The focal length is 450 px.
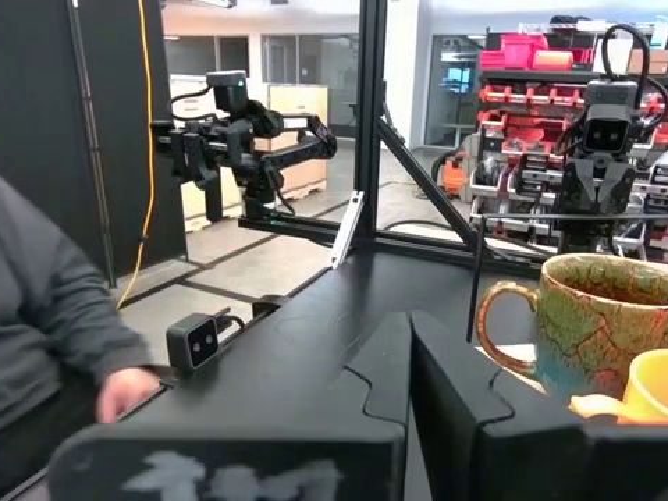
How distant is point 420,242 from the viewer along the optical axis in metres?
0.81

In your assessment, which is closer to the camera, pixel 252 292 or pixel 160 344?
pixel 160 344

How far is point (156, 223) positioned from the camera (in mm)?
2755

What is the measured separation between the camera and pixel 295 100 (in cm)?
387.3

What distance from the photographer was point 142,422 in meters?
0.39

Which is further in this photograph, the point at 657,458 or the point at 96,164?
the point at 96,164

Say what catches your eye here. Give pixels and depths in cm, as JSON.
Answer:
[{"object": "grey sleeve", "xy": [82, 315], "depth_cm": 66.8}]

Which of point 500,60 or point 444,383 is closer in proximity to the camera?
point 444,383

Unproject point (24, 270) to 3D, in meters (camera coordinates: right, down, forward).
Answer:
(-0.413, 0.027, 0.626)

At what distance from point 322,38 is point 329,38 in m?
0.07

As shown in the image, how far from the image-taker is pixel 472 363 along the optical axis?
0.07 m

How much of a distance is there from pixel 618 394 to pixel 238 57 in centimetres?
489.3

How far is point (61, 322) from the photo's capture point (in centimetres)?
65.9

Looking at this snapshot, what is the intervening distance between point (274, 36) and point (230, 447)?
5.06 meters

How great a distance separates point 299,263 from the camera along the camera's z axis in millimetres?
2953

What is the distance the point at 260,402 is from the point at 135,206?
96.49 inches

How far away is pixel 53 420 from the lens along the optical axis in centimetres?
65.0

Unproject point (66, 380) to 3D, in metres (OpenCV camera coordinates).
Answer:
(-0.391, 0.191, 0.680)
